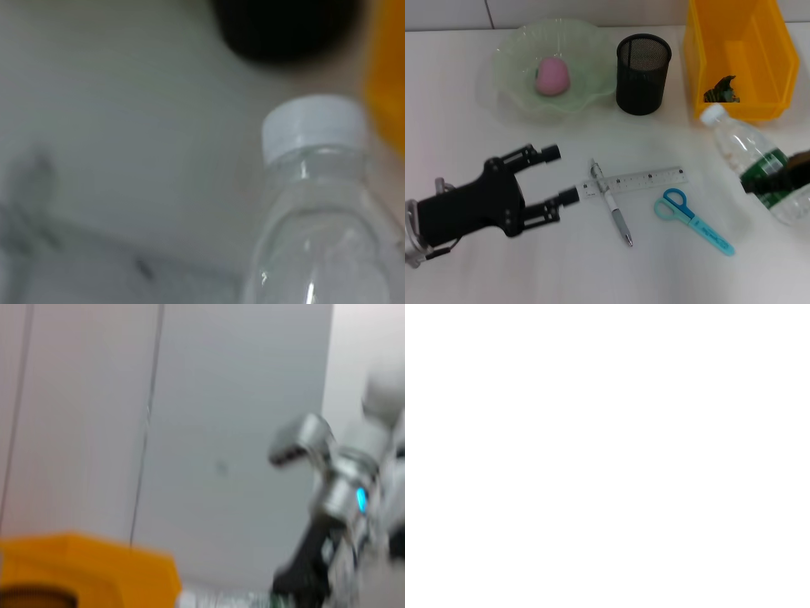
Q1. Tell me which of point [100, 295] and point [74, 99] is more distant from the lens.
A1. Point [74, 99]

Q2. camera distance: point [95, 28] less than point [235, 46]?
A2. No

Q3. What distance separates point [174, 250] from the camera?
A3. 32.0 cm

